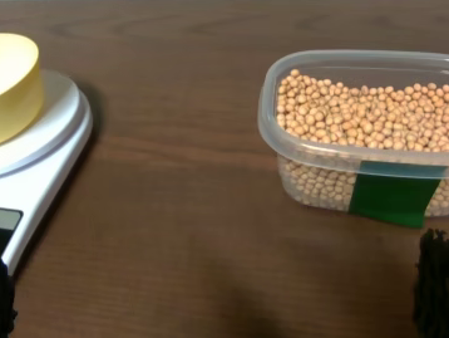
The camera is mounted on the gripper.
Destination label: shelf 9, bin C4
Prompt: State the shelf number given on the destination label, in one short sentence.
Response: The label gives shelf 9.

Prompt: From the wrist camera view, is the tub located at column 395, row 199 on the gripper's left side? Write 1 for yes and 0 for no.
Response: 0

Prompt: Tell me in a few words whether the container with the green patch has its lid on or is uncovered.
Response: Uncovered, no lid on

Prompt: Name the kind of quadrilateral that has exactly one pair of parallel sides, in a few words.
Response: A trapezoid (trapezium in British English)

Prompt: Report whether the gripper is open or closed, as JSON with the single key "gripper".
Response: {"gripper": "open"}

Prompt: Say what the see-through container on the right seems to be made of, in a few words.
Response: Clear plastic

